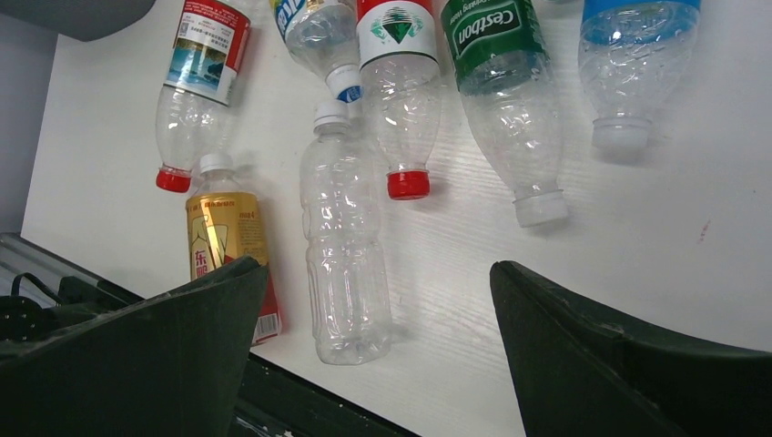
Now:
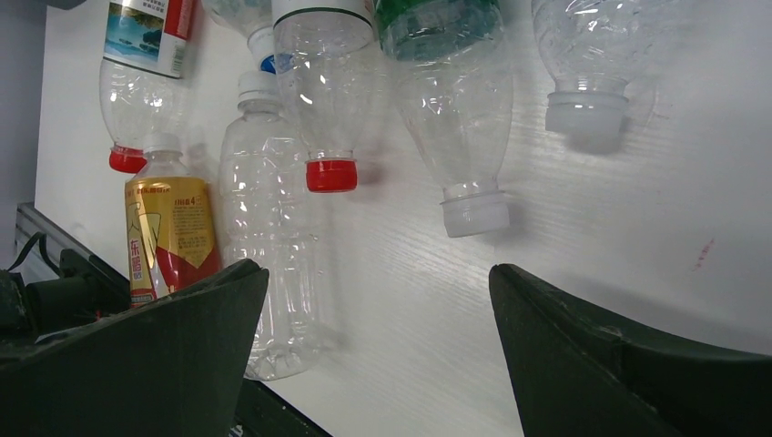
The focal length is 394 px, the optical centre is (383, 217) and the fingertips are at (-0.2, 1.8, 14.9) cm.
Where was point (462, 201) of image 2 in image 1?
[532, 198]
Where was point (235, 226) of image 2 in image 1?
[322, 229]
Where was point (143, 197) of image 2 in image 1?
[210, 210]
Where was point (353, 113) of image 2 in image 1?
[426, 134]
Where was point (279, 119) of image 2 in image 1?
[353, 139]
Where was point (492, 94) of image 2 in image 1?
[553, 119]
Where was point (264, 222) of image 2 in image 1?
[346, 226]
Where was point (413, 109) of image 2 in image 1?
[491, 129]
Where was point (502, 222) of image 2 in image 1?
[563, 213]
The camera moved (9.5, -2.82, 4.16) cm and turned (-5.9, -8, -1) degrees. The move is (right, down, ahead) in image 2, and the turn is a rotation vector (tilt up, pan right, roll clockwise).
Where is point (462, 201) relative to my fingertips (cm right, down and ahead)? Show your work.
In image 1: (532, 198)
Lens distortion: small
Without the rotation = (532, 198) rotated by (5.9, 8, 1) degrees = (602, 158)
Shift in x = 602 - 462 = 140 px
Pixels from centre = 602 - 383 = 219 px
Depth = (focal length * move right - pixels from centre * move ahead) / shift = (394 * 9.5 - 219 * 4.16) / 140 = (3743 - 911.04) / 140 = 2831.96 / 140 = 20.2 cm
Right of the camera = (x - centre x) * depth / focal length = (462 - 383) * 20.2 / 394 = 4.1 cm
Down from the camera = (y - centre y) * depth / focal length = (201 - 217) * 20.2 / 394 = -0.8 cm
Offset = (right, down, depth) - fingertips = (4.1, -0.8, 20.2) - (-0.2, 1.8, 14.9) = (4.3, -2.6, 5.3) cm
If I closed now, would that point be between the fingertips? no
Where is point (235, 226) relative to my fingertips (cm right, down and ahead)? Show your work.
In image 1: (322, 229)
Lens distortion: small
Without the rotation = (322, 229) rotated by (5.9, 8, 1) degrees = (378, 188)
Shift in x = 378 - 235 = 143 px
Pixels from centre = 378 - 383 = -5 px
Depth = (focal length * move right - pixels from centre * move ahead) / shift = (394 * 9.5 - (-5) * 4.16) / 143 = (3743 - (-20.8)) / 143 = 3763.8 / 143 = 26.3 cm
Right of the camera = (x - centre x) * depth / focal length = (235 - 383) * 26.3 / 394 = -9.9 cm
Down from the camera = (y - centre y) * depth / focal length = (226 - 217) * 26.3 / 394 = 0.6 cm
Offset = (right, down, depth) - fingertips = (-9.9, 0.6, 26.3) - (-0.2, 1.8, 14.9) = (-9.7, -1.2, 11.4) cm
If I closed now, would that point be between the fingertips? no
